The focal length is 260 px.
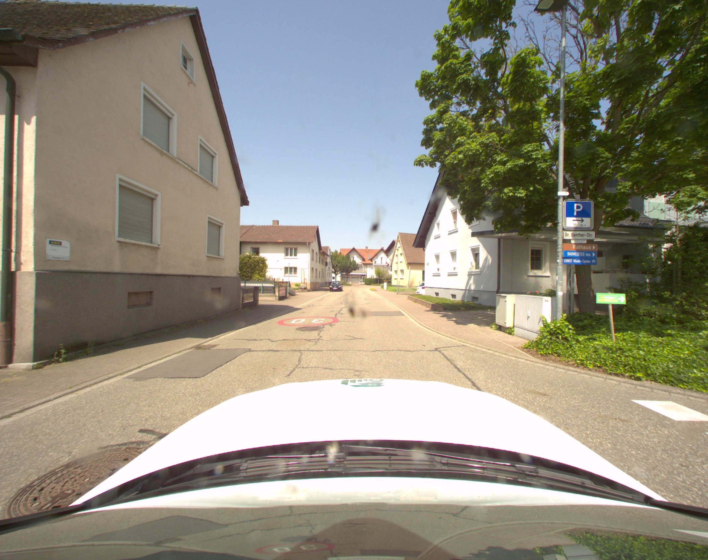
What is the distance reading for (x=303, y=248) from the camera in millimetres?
34320

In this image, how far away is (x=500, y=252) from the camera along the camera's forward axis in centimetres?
1293

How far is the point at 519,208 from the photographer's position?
8183mm

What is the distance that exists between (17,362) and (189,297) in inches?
173

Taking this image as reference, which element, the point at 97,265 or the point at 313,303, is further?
the point at 313,303

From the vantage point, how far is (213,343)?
22.6 feet

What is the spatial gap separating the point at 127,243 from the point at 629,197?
13455 mm

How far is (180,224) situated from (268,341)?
4.97m

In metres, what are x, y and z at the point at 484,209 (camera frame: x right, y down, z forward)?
(3.79, -2.04, 7.96)

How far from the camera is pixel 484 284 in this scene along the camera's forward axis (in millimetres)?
14019

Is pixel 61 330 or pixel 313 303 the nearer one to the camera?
pixel 61 330

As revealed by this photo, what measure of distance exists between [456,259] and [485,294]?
3749mm

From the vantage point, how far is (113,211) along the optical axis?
6060mm

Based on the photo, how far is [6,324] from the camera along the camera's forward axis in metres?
4.58

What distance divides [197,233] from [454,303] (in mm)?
11718

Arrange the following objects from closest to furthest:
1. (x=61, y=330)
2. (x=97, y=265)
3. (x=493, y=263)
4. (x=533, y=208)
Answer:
(x=61, y=330)
(x=97, y=265)
(x=533, y=208)
(x=493, y=263)

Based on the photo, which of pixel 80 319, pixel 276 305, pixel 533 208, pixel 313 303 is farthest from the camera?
pixel 313 303

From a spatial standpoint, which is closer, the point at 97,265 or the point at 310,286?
the point at 97,265

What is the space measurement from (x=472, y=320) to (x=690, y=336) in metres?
5.02

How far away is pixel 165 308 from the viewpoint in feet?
25.4

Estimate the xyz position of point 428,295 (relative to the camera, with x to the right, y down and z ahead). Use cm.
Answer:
(469, 117, 1790)

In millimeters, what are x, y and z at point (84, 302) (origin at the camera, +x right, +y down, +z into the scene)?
(-5572, 490, 5375)

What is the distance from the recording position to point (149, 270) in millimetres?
7135
